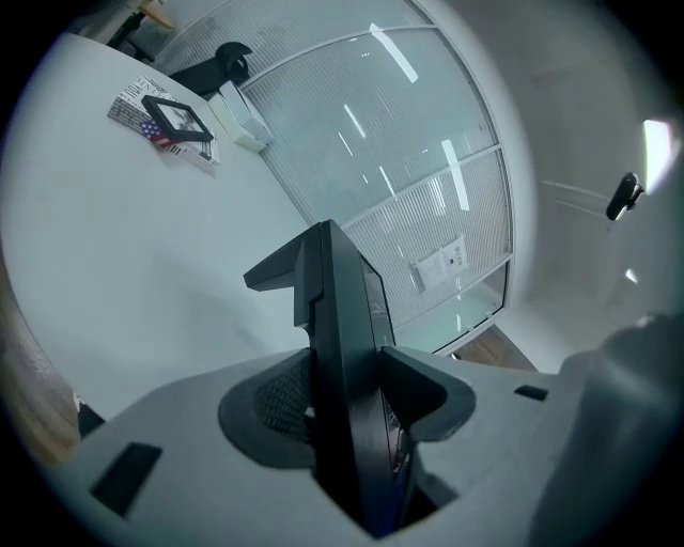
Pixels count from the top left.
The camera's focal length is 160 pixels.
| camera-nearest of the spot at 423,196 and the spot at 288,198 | The spot at 288,198. |
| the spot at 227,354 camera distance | 15.3 cm. |
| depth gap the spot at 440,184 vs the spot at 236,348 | 74.2 cm. |
